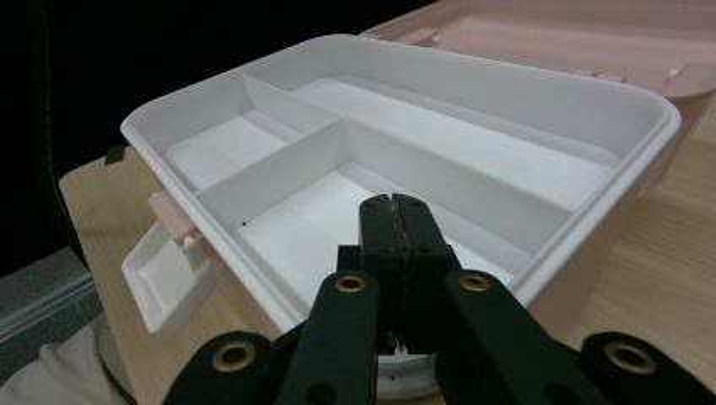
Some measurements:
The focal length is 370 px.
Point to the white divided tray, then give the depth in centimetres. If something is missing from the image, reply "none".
x=372, y=159, 17 cm
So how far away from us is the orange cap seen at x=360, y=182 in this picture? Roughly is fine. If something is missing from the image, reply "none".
none
